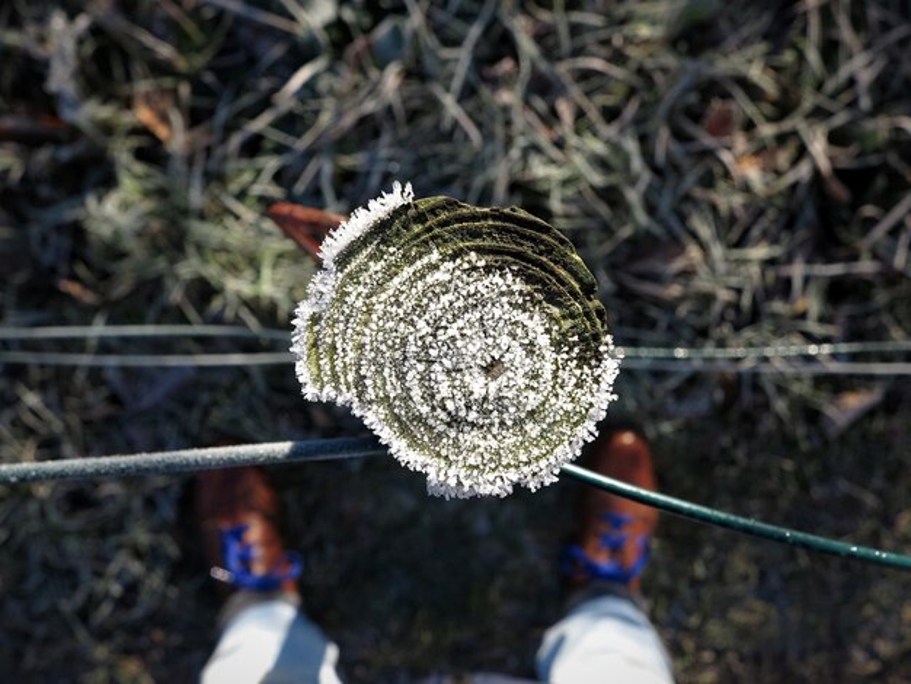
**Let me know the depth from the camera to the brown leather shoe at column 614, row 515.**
~169 centimeters

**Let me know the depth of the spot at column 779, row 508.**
~167 centimeters

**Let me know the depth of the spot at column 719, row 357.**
~156 centimeters

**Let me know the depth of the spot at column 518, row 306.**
~97 centimeters

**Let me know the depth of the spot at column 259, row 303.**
~153 centimeters

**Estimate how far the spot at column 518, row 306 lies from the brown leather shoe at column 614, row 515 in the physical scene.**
~78 centimeters

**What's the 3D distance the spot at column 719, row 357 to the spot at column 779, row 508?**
~24 centimeters

